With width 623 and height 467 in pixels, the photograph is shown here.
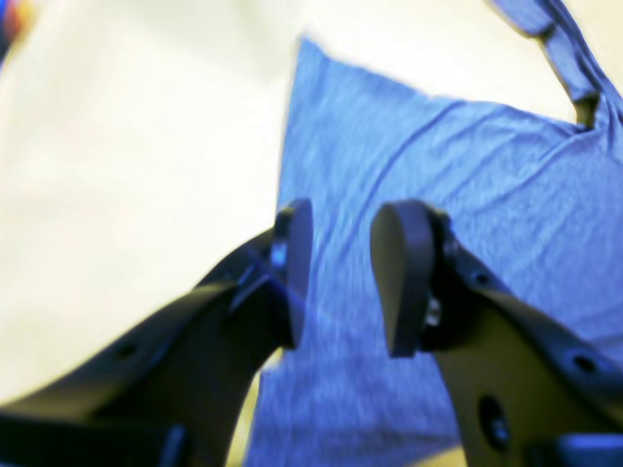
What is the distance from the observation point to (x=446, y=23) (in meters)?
0.36

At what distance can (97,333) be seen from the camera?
234mm

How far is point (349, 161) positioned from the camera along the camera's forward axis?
0.988 ft

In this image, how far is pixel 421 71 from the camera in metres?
0.34

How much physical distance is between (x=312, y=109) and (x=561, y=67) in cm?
35.3

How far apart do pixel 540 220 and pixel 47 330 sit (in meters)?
0.44

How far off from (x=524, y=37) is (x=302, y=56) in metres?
0.30

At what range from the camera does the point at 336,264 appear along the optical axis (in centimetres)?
29.0

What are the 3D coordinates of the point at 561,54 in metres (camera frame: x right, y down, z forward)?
(0.319, -0.231, 0.413)

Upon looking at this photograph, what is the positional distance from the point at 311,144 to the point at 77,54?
0.536 ft

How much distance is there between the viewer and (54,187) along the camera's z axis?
0.24 meters

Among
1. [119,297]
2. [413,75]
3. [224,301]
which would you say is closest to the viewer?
[224,301]

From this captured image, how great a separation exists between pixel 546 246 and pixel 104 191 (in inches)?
16.21

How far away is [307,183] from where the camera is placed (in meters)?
0.29

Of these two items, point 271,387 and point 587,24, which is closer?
point 271,387

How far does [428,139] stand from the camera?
0.33 metres

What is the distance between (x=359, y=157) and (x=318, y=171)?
4.0 cm

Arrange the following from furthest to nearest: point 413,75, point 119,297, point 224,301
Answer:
point 413,75 > point 119,297 > point 224,301

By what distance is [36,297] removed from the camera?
0.23m

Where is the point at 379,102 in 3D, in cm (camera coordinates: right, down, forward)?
(6.3, -12.0, 31.8)

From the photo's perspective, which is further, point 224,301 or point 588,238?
point 588,238

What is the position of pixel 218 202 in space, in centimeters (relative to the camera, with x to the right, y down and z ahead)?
(-6.5, -2.2, 26.3)

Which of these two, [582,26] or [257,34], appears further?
[582,26]
